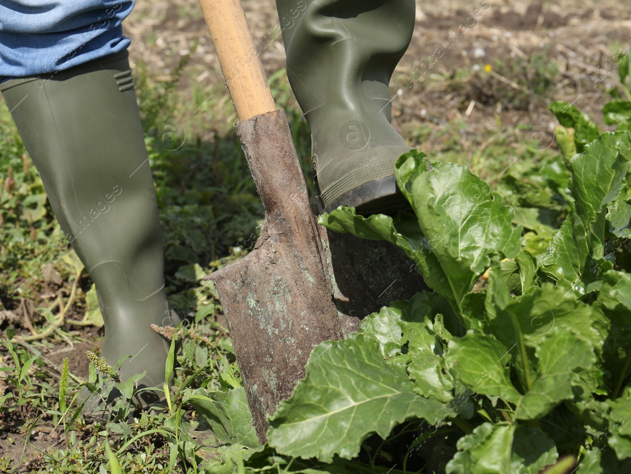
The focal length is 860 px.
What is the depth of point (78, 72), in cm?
86.6
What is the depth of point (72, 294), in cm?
107.4
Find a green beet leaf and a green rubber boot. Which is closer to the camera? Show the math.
Green beet leaf: pixel (441, 225), depth ~ 72.8 cm
Green rubber boot: pixel (102, 202), depth ~ 89.7 cm
Compare the depths: 72.8 < 89.7
Closer to the camera: green beet leaf
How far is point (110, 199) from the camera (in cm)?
89.9
